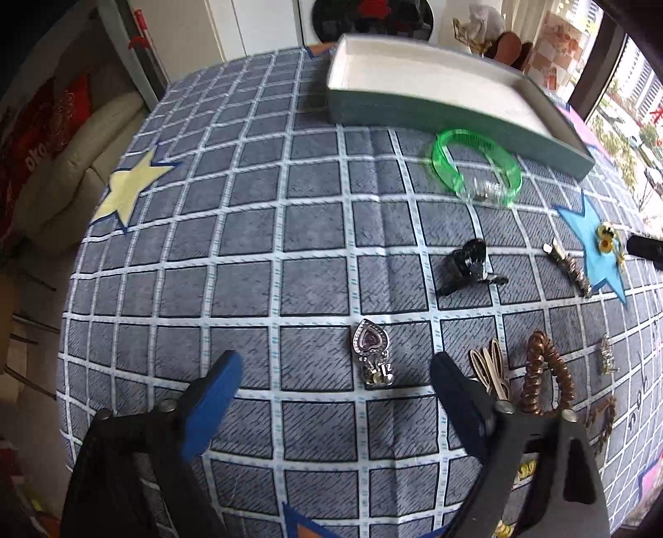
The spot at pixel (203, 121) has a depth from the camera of 8.3 in.
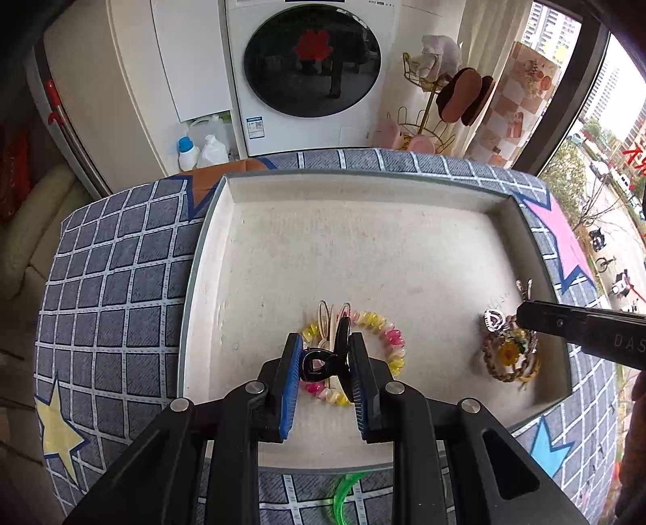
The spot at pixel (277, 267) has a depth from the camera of 7.4 in.
